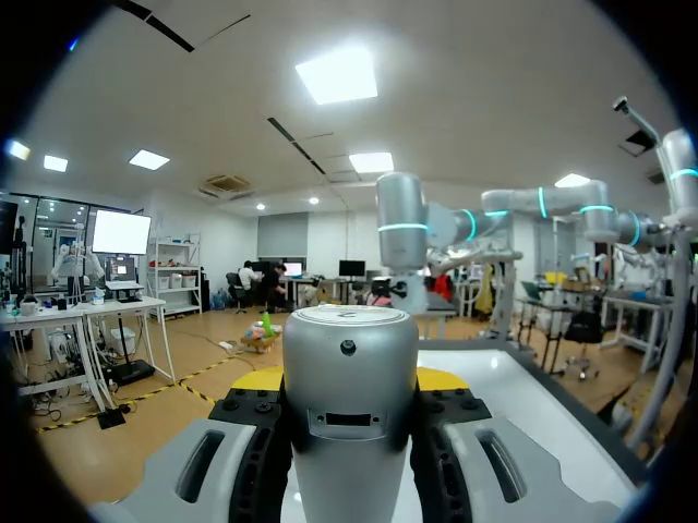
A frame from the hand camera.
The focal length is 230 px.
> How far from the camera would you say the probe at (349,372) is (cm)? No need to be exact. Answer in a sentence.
Relative to the camera, the probe at (349,372) sits at a depth of 7 cm.
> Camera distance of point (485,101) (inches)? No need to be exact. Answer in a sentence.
Point (485,101) appears at a camera distance of 60 in.
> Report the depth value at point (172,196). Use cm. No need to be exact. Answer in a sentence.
From the viewpoint of this photo, point (172,196) is 349 cm away.
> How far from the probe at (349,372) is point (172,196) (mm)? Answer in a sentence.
The 3D distance between point (172,196) and the probe at (349,372) comes to 5292 mm.
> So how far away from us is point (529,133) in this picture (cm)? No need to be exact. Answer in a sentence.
The distance between the lens and point (529,133) is 178 cm.
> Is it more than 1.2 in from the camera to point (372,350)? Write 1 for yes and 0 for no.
1
